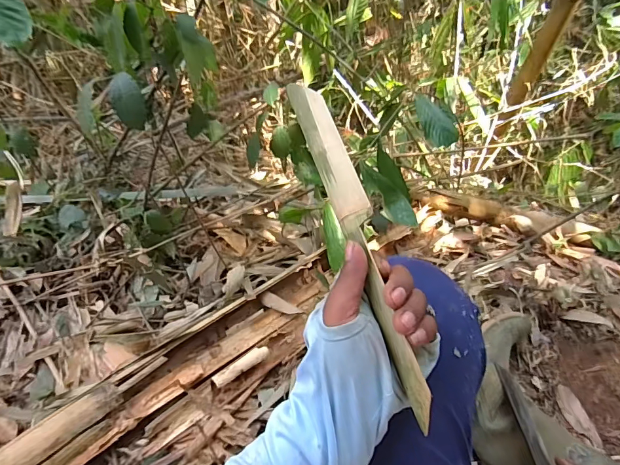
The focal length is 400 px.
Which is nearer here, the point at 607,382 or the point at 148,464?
the point at 148,464

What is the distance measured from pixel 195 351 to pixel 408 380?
1.864 ft

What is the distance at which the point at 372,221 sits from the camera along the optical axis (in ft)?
3.147

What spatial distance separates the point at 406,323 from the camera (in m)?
0.267

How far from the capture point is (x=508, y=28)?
6.397ft

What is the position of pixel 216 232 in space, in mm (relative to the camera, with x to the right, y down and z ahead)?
(-229, 1, 988)

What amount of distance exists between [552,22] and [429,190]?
1.483 metres

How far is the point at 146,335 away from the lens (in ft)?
2.540

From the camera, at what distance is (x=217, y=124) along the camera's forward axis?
1034mm

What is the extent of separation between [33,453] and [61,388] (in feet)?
0.425

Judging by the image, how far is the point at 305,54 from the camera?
1383 mm

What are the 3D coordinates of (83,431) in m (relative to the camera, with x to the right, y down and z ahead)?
(-0.349, 0.307, 0.625)

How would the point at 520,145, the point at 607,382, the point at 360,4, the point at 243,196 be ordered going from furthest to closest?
the point at 520,145 > the point at 243,196 > the point at 360,4 > the point at 607,382

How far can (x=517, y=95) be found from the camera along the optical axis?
2.167 metres

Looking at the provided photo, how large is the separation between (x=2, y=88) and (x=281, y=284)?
1881 mm

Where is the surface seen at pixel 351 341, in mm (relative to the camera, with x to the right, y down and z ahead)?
(29, 75, 271)

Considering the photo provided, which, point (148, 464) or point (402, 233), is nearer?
point (148, 464)

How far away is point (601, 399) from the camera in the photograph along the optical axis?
74.6 centimetres

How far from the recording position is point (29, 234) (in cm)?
91.2

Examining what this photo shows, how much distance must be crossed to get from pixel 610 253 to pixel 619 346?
0.414 metres

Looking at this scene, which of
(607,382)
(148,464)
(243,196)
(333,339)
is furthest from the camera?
(243,196)

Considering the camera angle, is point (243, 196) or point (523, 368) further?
point (243, 196)

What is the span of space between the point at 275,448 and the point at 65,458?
1.642 feet
